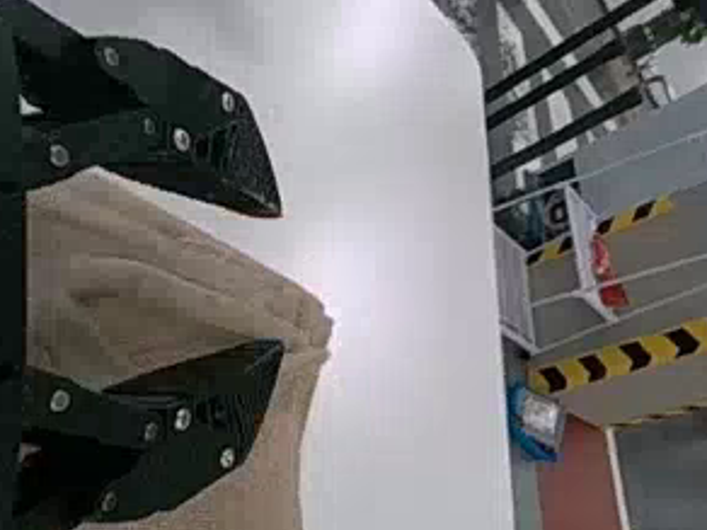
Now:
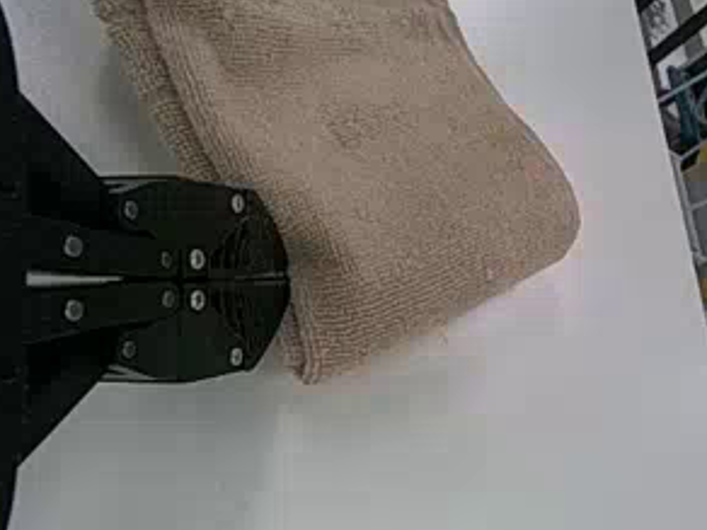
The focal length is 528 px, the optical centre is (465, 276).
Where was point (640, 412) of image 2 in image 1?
out of view
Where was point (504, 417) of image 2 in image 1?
out of view
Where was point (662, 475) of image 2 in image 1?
out of view
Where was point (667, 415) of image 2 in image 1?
out of view
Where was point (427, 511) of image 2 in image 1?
out of view
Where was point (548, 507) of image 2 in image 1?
out of view
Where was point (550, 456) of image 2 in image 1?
out of view
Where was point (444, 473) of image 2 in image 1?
out of view
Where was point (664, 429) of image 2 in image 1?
out of view
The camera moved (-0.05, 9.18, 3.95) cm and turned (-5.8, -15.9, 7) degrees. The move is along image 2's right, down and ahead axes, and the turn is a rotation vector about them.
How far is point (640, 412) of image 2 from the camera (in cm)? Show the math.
In image 1: out of view, so can't triangulate
Depth ≈ 32.8 cm
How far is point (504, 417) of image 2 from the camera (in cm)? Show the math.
In image 1: out of view, so can't triangulate
Depth ≈ 26.5 cm
